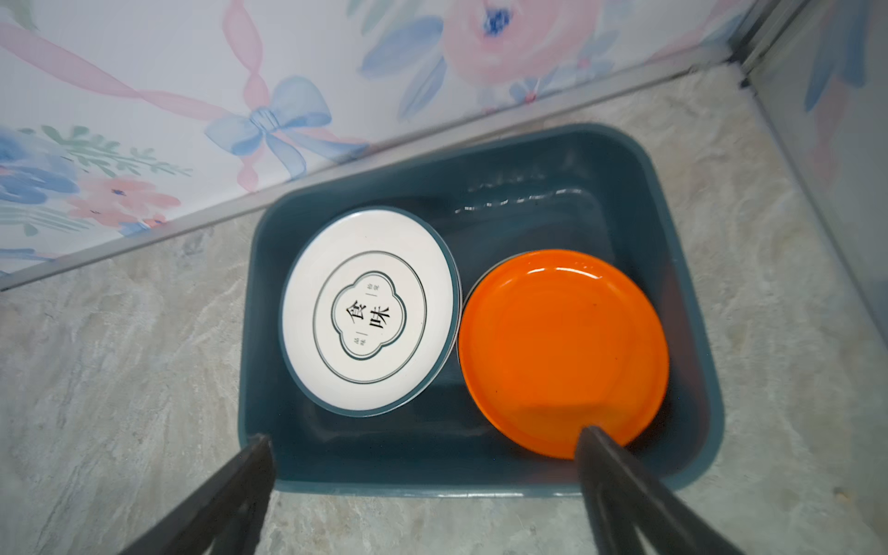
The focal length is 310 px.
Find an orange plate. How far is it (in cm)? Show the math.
Location: (561, 351)
Edge pixels: (464, 379), (661, 325)
Apparent size = sqrt((661 - 464)**2 + (379 - 325)**2) = 204 px
Real size ~ 15.4 cm
Depth = focal length * real size / apparent size = 310 * 15.4 / 204 = 23.4 cm
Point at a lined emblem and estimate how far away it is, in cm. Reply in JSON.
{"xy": [367, 317], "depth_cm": 30.4}
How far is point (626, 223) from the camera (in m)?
0.264
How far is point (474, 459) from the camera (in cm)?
25.5
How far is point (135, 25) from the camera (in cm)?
24.5
